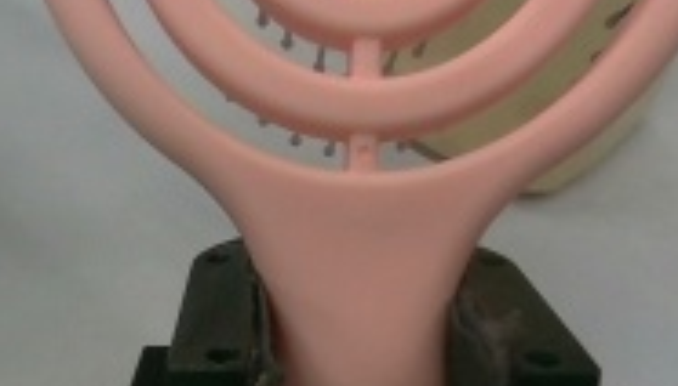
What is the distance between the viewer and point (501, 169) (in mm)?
85

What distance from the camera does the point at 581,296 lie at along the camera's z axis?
9.35 inches

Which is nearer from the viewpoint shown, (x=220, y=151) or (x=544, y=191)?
(x=220, y=151)

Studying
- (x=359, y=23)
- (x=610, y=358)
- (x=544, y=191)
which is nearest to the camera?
(x=359, y=23)

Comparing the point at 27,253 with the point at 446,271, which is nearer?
the point at 446,271

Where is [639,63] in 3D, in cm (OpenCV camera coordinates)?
(2.9, -1.2, 8.2)

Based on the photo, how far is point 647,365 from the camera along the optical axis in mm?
221

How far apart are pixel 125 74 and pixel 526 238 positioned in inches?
7.52

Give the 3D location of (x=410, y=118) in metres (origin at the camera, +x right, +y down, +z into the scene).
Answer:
(0.007, -0.007, 0.082)

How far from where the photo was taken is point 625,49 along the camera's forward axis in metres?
0.082

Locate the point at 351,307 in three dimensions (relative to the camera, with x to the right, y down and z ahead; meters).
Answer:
(0.001, 0.012, 0.085)

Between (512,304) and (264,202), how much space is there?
1.14 inches

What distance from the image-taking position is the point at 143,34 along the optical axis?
0.335 m

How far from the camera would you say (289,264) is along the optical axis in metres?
0.085

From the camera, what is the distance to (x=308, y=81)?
0.081 m

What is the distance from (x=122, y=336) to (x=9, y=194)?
74 millimetres

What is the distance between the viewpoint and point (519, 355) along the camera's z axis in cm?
7.6

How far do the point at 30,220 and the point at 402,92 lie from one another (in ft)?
0.657

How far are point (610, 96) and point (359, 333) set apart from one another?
0.035 metres

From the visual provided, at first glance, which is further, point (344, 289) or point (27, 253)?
point (27, 253)

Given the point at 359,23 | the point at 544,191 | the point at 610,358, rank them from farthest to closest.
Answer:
1. the point at 544,191
2. the point at 610,358
3. the point at 359,23

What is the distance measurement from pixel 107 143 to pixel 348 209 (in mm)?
209

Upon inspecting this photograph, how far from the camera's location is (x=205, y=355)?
0.074 meters
